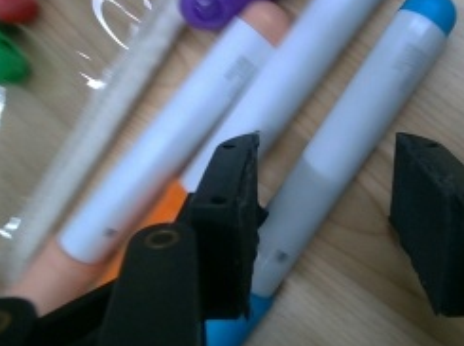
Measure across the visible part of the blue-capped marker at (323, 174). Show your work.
Physical span ≈ 1.4 cm
Edge pixels: (300, 159), (344, 188)
Span in the image = √((344 - 300)² + (188 - 159)²) = 53 px
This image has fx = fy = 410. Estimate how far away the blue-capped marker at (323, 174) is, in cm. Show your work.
Distance = focal length × physical span / span in the image = 410 × 1.4 / 53 = 10.8 cm
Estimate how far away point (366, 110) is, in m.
0.103
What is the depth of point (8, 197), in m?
0.136
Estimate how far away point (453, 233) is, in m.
0.068
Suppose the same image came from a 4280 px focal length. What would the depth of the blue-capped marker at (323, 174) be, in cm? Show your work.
Distance = focal length × physical span / span in the image = 4280 × 1.4 / 53 = 113.1 cm
